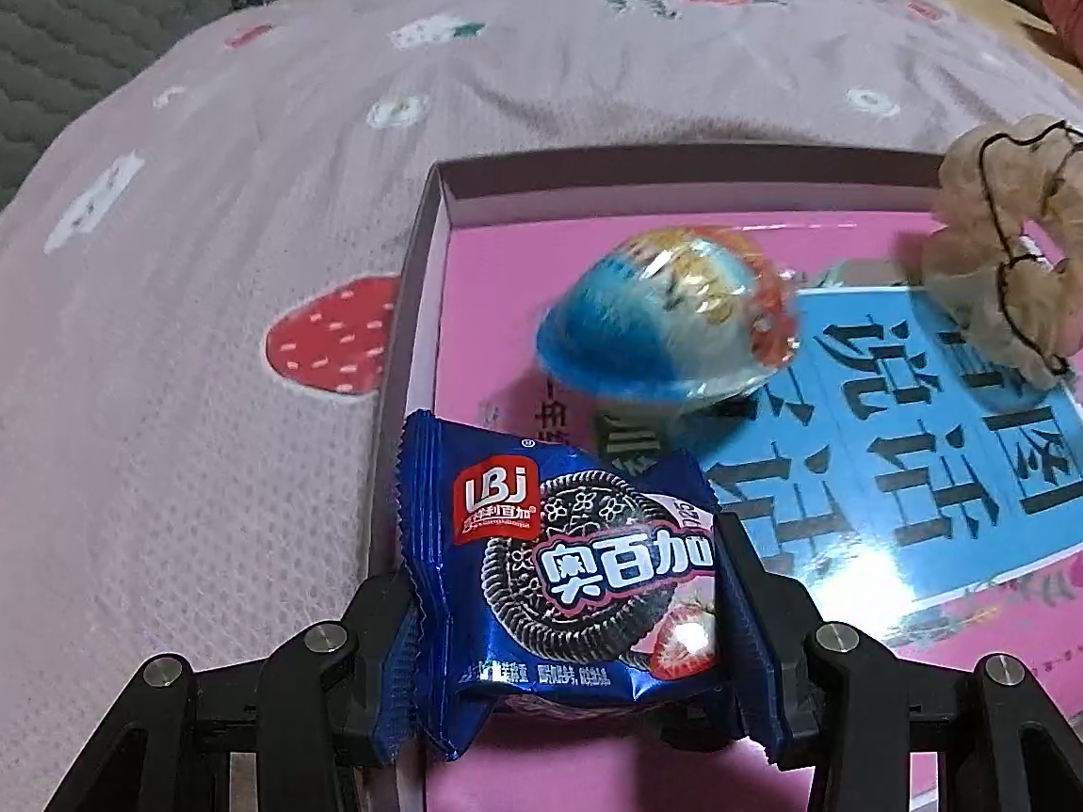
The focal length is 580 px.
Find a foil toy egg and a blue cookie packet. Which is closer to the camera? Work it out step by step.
Foil toy egg: pixel (683, 318), depth ≈ 13.1 cm
Blue cookie packet: pixel (562, 577), depth ≈ 9.6 cm
Depths: 9.6 < 13.1
Answer: blue cookie packet
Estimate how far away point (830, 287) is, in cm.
19.7
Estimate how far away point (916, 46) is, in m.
0.384
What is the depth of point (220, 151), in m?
0.272
